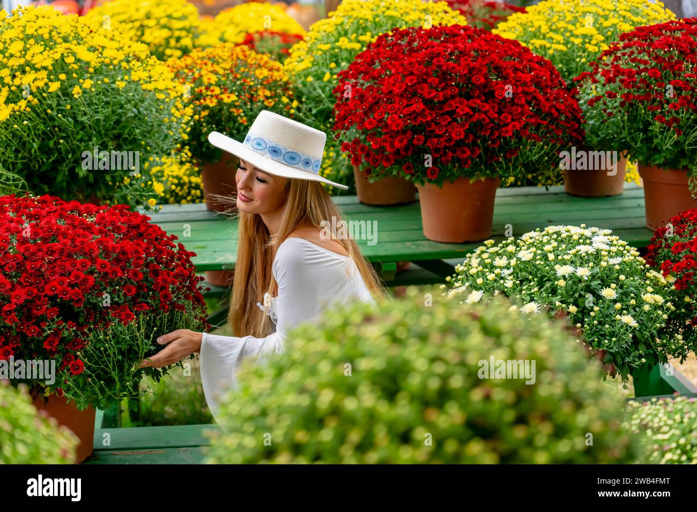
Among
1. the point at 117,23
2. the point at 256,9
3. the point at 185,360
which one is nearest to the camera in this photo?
the point at 185,360

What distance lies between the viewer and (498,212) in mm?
4027

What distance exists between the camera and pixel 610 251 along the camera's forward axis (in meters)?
2.79

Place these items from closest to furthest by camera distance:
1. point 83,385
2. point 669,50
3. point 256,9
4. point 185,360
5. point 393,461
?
point 393,461 < point 83,385 < point 185,360 < point 669,50 < point 256,9

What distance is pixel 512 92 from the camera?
3236 millimetres

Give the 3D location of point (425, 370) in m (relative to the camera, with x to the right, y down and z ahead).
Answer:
(0.13, 0.19, 1.22)

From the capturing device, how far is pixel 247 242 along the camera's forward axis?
278 centimetres

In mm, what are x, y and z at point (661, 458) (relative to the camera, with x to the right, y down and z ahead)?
(738, 477, 1758)

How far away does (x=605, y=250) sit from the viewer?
276cm

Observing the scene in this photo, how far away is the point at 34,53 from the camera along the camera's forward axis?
3.28 m

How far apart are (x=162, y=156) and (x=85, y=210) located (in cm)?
98

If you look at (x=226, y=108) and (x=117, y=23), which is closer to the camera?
(x=226, y=108)

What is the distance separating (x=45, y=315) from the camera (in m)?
2.32

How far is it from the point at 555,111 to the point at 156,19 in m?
3.03

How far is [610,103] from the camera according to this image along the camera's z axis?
3.45 meters

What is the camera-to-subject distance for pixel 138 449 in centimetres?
281

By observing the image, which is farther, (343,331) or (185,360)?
(185,360)

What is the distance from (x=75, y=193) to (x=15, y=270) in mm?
1209

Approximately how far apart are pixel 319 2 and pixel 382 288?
9.79 meters

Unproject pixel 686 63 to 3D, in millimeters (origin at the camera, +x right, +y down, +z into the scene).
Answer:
(1487, -848, 3279)

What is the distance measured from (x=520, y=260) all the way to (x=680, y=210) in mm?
1167

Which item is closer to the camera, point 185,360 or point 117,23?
point 185,360

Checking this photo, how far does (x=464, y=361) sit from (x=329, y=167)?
3314mm
